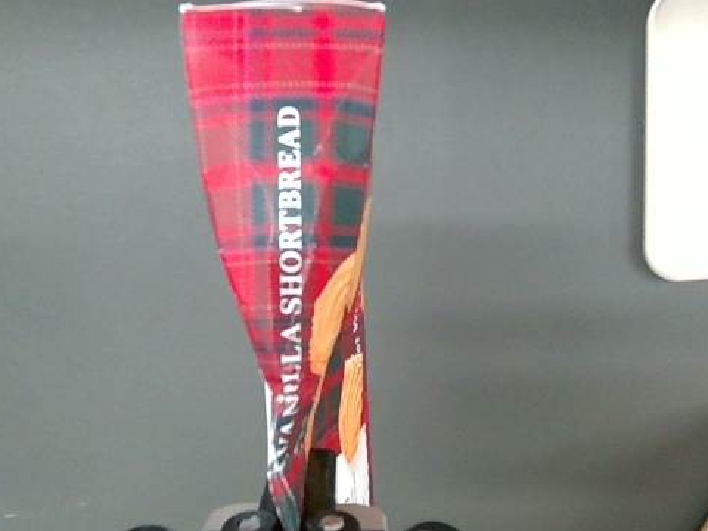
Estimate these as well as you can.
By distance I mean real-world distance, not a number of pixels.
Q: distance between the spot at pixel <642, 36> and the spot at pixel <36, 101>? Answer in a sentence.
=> Going straight from the spot at pixel <642, 36> to the spot at pixel <36, 101> covers 0.56 m.
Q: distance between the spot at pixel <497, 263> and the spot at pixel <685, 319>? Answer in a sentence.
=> Going straight from the spot at pixel <497, 263> to the spot at pixel <685, 319> covers 0.19 m.
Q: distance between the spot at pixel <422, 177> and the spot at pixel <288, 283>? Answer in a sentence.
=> Going straight from the spot at pixel <422, 177> to the spot at pixel <288, 283> covers 0.45 m.
